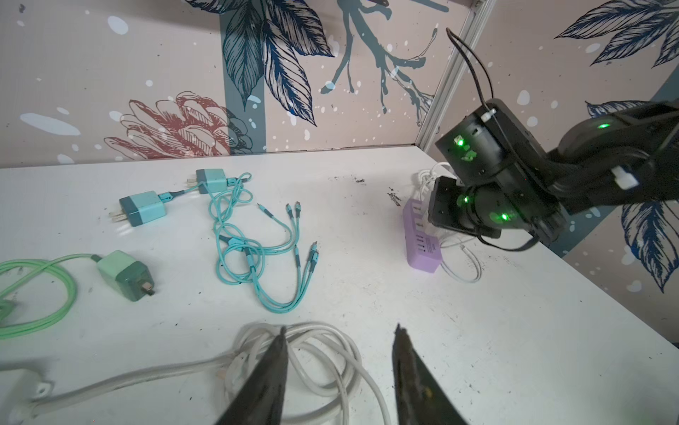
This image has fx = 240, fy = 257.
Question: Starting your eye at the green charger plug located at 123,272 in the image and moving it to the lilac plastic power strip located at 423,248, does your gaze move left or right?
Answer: right

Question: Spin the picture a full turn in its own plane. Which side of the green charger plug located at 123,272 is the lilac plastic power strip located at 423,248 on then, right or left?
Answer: right

